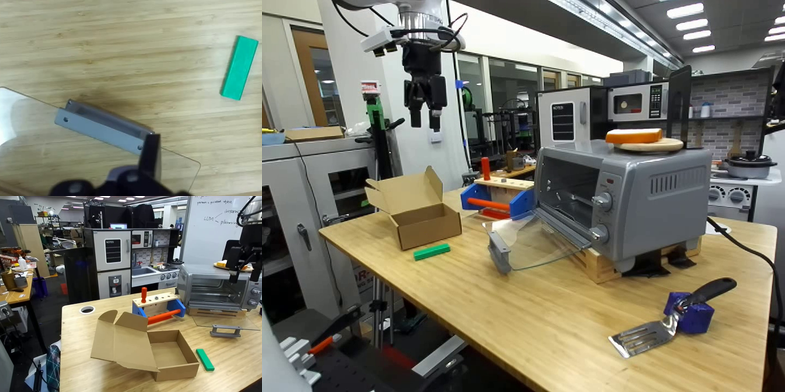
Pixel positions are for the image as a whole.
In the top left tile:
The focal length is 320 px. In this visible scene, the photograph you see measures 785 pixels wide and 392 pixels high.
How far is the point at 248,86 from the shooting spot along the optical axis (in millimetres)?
469

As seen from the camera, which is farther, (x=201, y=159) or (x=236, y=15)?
(x=201, y=159)

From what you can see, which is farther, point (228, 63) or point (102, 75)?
point (102, 75)

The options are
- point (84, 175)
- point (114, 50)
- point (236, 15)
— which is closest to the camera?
point (236, 15)

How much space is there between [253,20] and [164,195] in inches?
16.18

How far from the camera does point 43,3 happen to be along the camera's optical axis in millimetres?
485

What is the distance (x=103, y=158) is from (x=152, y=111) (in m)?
0.110

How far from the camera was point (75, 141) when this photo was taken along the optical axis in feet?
1.716

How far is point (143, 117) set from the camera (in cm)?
50.2

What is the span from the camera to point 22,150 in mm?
538

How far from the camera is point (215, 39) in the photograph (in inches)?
18.15

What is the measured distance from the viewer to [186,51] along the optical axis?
1.543 feet

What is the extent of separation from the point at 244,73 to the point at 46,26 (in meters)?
0.292

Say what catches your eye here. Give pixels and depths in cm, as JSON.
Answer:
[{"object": "door handle", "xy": [103, 127], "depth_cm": 44.7}]

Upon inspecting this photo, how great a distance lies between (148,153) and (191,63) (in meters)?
0.355

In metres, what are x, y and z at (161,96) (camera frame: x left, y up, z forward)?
(-0.047, 0.003, 0.491)

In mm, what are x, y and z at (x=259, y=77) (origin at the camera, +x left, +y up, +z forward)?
(-194, 32, 463)

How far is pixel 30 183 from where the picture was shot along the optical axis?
1.798ft
